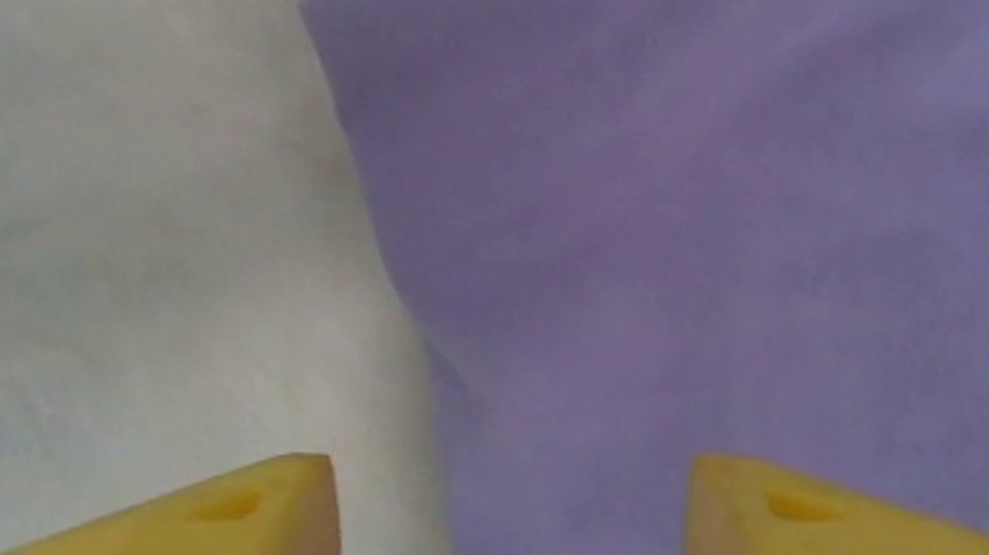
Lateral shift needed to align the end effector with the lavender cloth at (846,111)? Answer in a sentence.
The left-right offset of the lavender cloth at (846,111) with respect to the end effector is 2.7 in right.
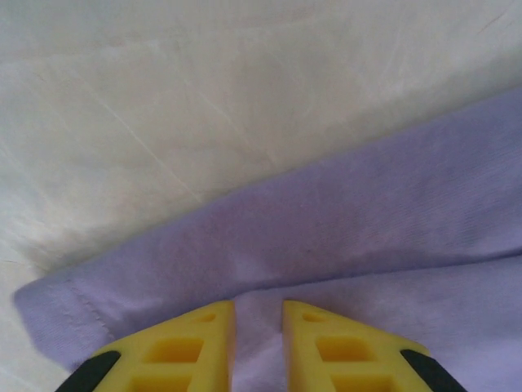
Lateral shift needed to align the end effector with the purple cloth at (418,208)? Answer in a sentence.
The left-right offset of the purple cloth at (418,208) with respect to the end effector is 1.8 in right.
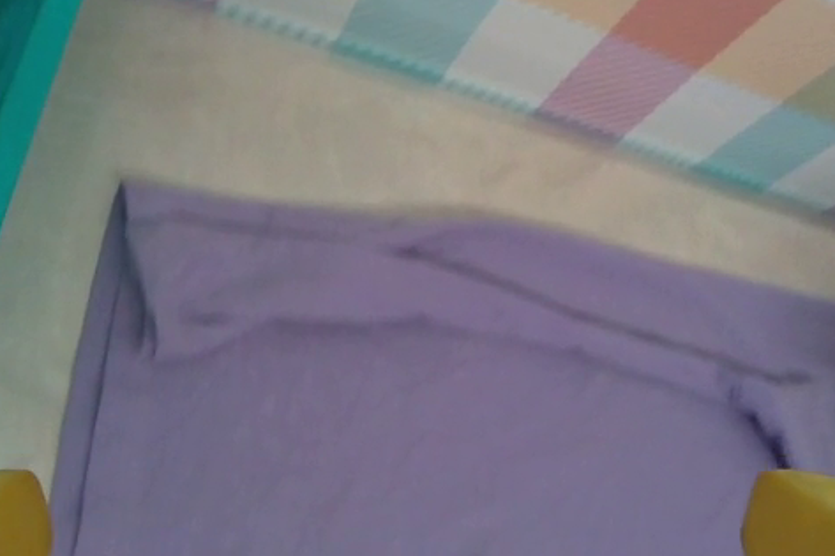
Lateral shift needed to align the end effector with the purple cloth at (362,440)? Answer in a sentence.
The left-right offset of the purple cloth at (362,440) with respect to the end effector is 0.6 in left.
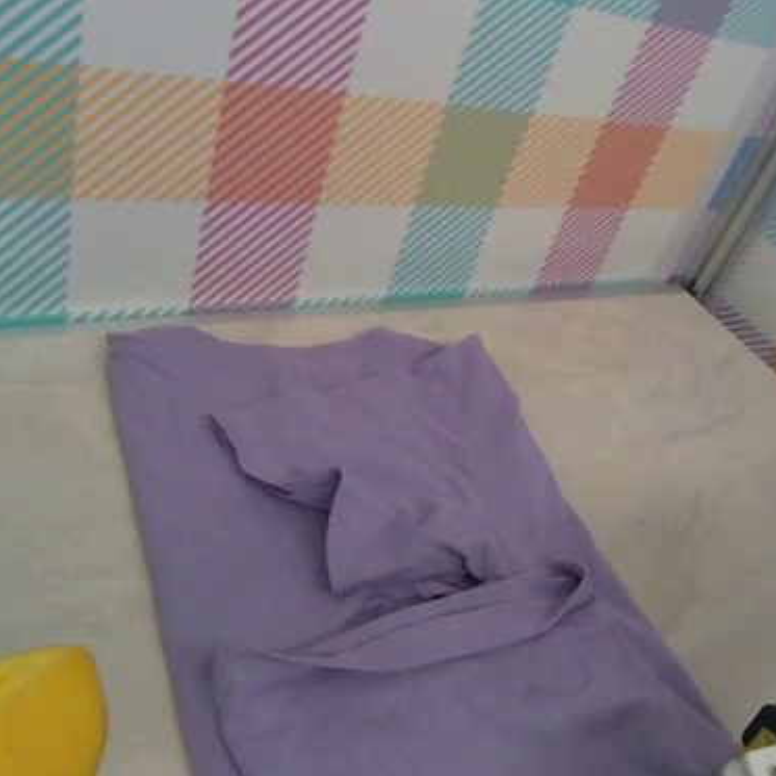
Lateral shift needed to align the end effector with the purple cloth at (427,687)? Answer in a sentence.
The left-right offset of the purple cloth at (427,687) with respect to the end effector is 0.5 in left.
